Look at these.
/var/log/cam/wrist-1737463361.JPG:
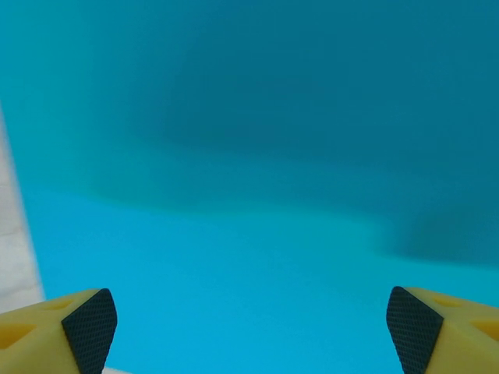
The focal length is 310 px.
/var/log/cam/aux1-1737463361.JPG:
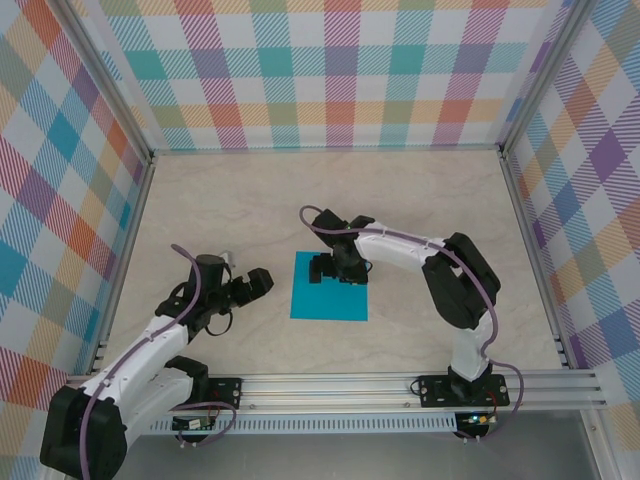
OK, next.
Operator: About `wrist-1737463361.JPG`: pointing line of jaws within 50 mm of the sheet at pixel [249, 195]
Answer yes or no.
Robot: yes
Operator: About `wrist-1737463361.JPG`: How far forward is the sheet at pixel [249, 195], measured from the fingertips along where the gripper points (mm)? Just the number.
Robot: 29
